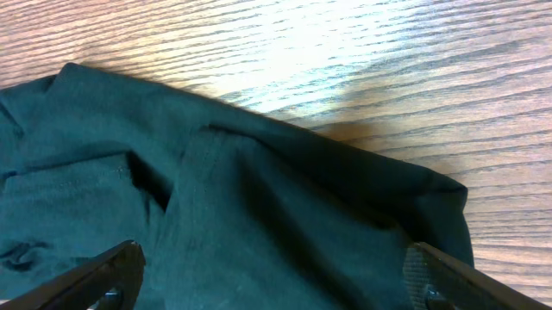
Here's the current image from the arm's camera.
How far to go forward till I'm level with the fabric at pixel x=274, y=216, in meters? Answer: 0.069
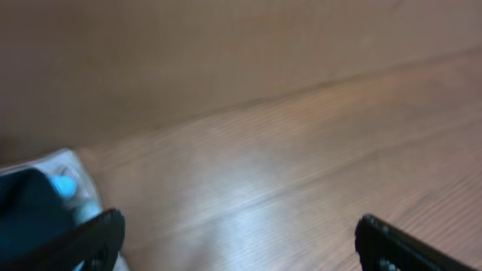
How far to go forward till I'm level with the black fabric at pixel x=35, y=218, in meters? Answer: 0.089
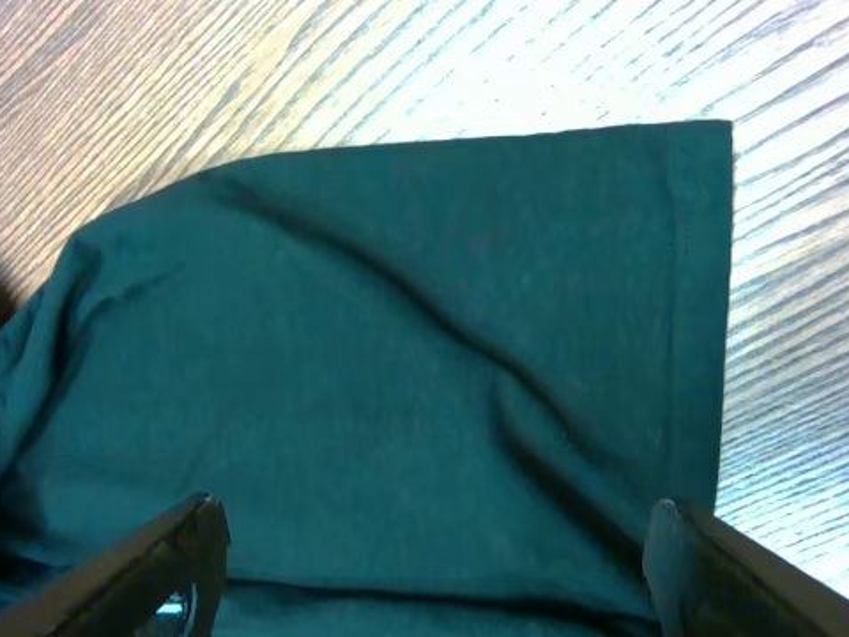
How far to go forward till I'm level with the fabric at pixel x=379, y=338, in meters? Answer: 0.144
